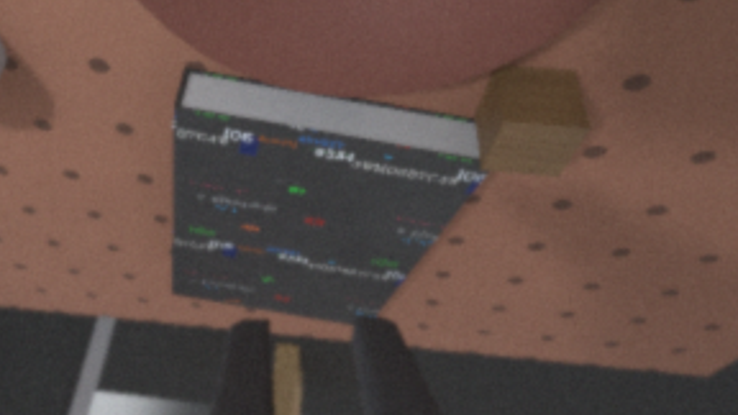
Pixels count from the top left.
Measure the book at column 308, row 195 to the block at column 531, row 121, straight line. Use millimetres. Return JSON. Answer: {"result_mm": 102}
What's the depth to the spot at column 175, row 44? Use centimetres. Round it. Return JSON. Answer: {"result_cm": 22}
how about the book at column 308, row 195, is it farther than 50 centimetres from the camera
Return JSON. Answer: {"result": false}
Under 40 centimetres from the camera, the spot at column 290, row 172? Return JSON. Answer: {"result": true}
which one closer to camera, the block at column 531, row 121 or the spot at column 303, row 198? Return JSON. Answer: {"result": "block at column 531, row 121"}
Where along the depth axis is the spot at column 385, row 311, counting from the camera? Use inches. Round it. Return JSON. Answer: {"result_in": 17}
